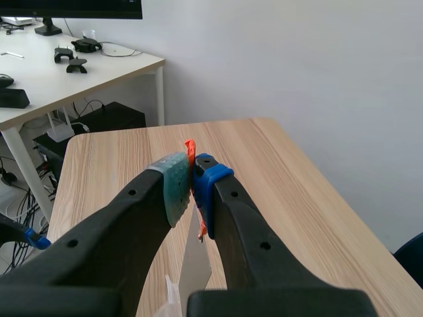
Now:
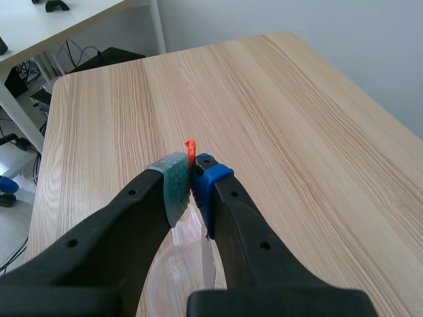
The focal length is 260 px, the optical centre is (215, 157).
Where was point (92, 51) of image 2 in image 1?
[97, 104]
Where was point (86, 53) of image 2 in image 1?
[91, 105]
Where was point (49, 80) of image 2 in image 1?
[54, 127]
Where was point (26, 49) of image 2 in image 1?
[46, 106]
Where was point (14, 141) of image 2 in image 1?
[1, 175]
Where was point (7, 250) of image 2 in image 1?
out of view
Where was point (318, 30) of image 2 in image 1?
[295, 116]
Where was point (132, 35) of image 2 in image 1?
[136, 96]
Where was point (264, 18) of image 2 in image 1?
[252, 100]
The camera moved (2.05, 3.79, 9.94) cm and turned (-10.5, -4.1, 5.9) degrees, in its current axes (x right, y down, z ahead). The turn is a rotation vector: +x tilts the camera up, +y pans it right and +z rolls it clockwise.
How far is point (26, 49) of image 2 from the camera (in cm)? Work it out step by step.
Match in image 1: (46, 106)
Lens distortion: small
Without the rotation = (46, 106) rotated by (10.5, 4.1, -5.9) degrees = (57, 75)
Disparity in x = 57 - 26 = 31 px
Pixels from centre = 57 - 215 = -158 px
Depth = (focal length * move right - pixels from centre * move ahead) / disparity = (260 * 2.05 - (-158) * 9.94) / 31 = (533 - (-1570.52)) / 31 = 2103.52 / 31 = 67.9 cm
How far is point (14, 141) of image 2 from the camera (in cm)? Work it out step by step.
Match in image 1: (1, 175)
Lens distortion: too large to triangulate
Depth by eye ~ 134.6 cm
